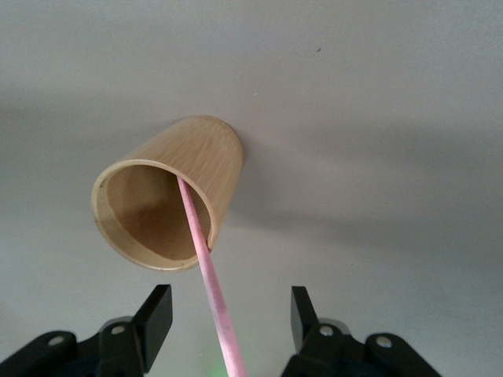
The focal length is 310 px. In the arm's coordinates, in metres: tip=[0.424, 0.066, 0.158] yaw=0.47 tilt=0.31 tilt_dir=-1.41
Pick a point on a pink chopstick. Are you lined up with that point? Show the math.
Pink chopstick: at (205, 267)
Spot straight below the gripper: (256, 183)
Offset right in the picture ≈ -0.019 m
Offset up in the picture ≈ 0.004 m
Picture right, in the arm's axes = (cos(yaw), sin(yaw)) = (cos(0.47), sin(0.47)) = (0.892, 0.453)
Picture up, in the arm's axes = (-sin(yaw), cos(yaw)) = (-0.453, 0.892)
Move = offset right × picture right + offset up × picture up = -0.019 × (0.892, 0.453) + 0.004 × (-0.453, 0.892) = (-0.019, -0.005) m
New position = tip + move = (0.424, 0.066) + (-0.019, -0.005) = (0.405, 0.061) m
Distance to move = √((-0.019)² + (-0.005)²) = 0.01965 m
Lined up (within 0.02 m)? 0.01965 < 0.02, so yes
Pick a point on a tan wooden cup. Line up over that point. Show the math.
Tan wooden cup: at (169, 193)
Spot straight below the gripper: (256, 183)
Offset right in the picture ≈ -0.072 m
Offset up in the picture ≈ 0.011 m (measured parallel to the ground, though from here the point appears below the landing spot)
Picture right, in the arm's axes = (cos(yaw), sin(yaw)) = (cos(0.47), sin(0.47)) = (0.892, 0.453)
Picture up, in the arm's axes = (-sin(yaw), cos(yaw)) = (-0.453, 0.892)
Move = offset right × picture right + offset up × picture up = -0.072 × (0.892, 0.453) + 0.011 × (-0.453, 0.892) = (-0.069, -0.023) m
New position = tip + move = (0.424, 0.066) + (-0.069, -0.023) = (0.355, 0.043) m
Distance to move = √((-0.069)² + (-0.023)²) = 0.073 m
Lined up already (within 0.02 m)? 0.073 ≥ 0.02, so no
